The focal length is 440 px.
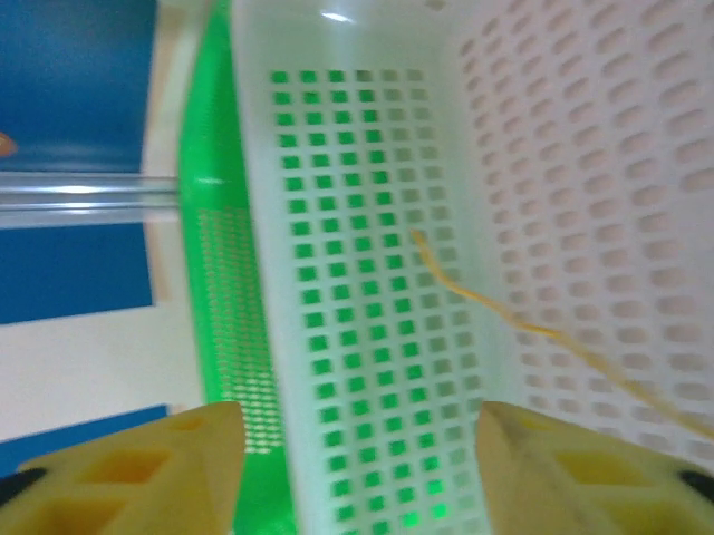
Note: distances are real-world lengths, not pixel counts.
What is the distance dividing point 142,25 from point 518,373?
30.9 cm

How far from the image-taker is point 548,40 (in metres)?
0.171

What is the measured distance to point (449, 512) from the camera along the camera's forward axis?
18.9cm

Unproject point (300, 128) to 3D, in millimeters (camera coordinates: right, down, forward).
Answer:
(-24, -61, 194)

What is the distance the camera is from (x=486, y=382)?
201mm

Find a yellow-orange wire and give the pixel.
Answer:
(540, 329)

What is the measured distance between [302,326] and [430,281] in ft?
0.203

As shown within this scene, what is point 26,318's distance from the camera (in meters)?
0.434

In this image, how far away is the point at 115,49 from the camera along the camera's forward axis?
0.300m

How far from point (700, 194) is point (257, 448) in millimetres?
392

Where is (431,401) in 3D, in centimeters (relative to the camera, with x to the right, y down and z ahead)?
(3.4, 6.0, 19.5)

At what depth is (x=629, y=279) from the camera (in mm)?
153

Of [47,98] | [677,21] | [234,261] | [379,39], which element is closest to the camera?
[677,21]

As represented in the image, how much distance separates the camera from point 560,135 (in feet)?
0.559

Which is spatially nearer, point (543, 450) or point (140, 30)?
point (543, 450)

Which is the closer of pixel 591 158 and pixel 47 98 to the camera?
pixel 591 158

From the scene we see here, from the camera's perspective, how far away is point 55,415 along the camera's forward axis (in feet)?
1.398

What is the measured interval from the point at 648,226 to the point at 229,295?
0.360m
